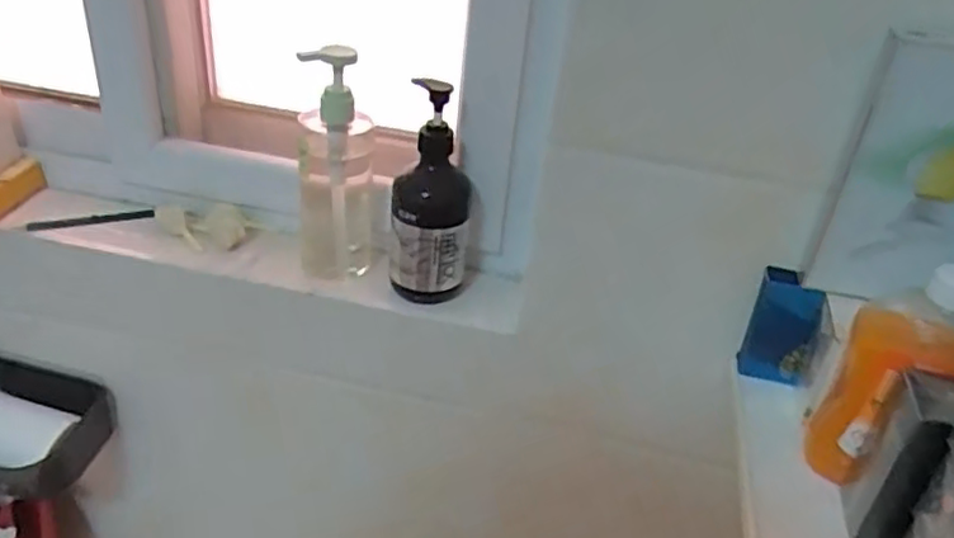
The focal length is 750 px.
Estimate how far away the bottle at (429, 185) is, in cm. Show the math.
Endpoints: (433, 78), (426, 304)
Physical span ≈ 20.8 cm
Apparent span = √((433 − 426)² + (304 − 78)²) = 226 px
Distance = focal length × physical span ÷ apparent span = 750 × 20.8 ÷ 226 = 69.0 cm
